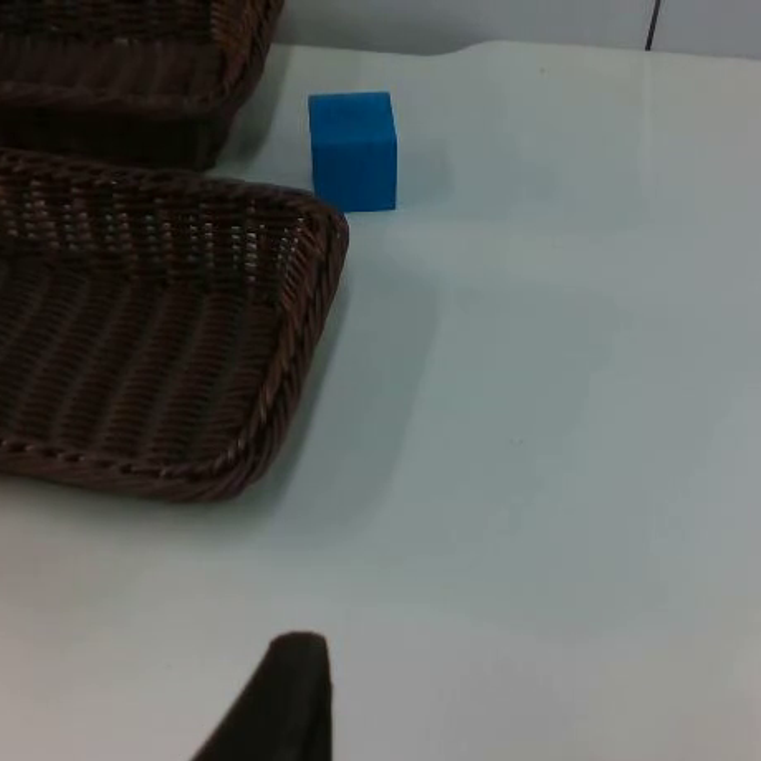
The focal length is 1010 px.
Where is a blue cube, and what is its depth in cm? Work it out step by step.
Position in the image: (353, 124)
Edge pixels: (351, 95), (356, 210)
Apparent size = √((356 - 351)² + (210 - 95)²) = 115 px
True size ≈ 6.6 cm
Distance from the camera = focal length × true size / apparent size = 1010 × 6.6 / 115 = 58.0 cm
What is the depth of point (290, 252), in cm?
51.6
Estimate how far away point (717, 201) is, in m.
0.61
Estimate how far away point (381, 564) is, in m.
0.45
